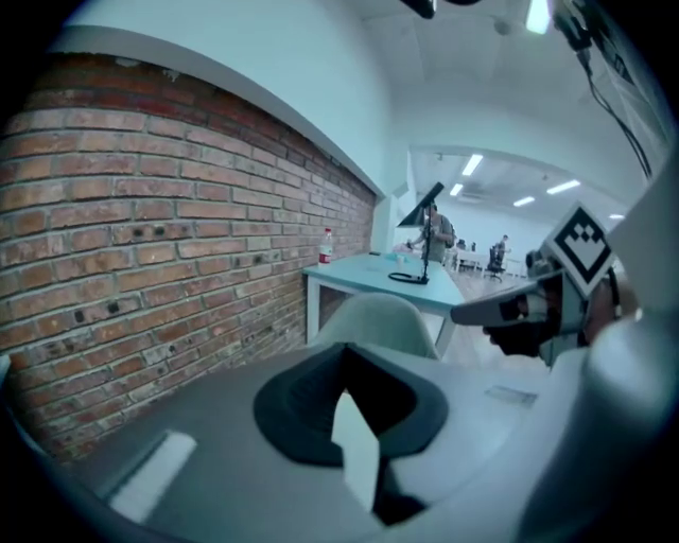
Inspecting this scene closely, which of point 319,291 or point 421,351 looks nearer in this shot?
point 421,351

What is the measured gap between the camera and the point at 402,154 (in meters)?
1.564

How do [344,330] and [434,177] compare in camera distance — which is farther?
[434,177]

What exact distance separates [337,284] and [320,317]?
1.389ft

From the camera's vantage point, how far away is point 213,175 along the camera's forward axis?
14.88 inches

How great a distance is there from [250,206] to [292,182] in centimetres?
24.9

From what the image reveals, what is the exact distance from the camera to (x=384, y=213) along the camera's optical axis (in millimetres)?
1793

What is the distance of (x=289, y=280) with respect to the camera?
0.783 metres

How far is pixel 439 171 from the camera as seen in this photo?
3.967 meters

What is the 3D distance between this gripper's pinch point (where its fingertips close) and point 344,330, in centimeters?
39.5

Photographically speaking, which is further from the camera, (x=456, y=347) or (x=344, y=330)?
(x=456, y=347)

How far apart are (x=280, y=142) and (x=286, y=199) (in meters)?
0.256

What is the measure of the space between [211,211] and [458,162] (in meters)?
5.177

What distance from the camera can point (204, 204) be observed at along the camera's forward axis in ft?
1.239

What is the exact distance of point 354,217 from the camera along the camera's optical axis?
4.484 feet

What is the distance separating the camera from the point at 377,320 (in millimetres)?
483

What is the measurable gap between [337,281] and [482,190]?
718.0 centimetres

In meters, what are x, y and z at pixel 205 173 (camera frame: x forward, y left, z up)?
(0.353, 0.407, 0.279)

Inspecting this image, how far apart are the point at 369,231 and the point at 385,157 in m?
0.855

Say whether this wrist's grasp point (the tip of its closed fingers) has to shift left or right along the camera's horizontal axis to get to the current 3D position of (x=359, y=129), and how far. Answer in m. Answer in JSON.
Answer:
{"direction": "right", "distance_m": 0.114}

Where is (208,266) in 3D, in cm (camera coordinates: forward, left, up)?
(42.7, 42.5, -0.2)

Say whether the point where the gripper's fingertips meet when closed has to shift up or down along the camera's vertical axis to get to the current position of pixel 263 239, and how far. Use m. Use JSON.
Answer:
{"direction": "up", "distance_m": 0.163}

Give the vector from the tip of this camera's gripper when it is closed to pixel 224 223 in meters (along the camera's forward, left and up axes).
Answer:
(0.342, 0.394, 0.195)

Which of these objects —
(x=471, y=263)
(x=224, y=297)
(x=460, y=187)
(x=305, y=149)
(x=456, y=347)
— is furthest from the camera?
(x=471, y=263)

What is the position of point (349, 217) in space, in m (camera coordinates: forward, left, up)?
(1.274, -0.070, 0.394)

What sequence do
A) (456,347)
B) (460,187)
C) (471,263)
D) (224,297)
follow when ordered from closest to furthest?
1. (224,297)
2. (456,347)
3. (460,187)
4. (471,263)

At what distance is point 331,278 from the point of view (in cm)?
78.9
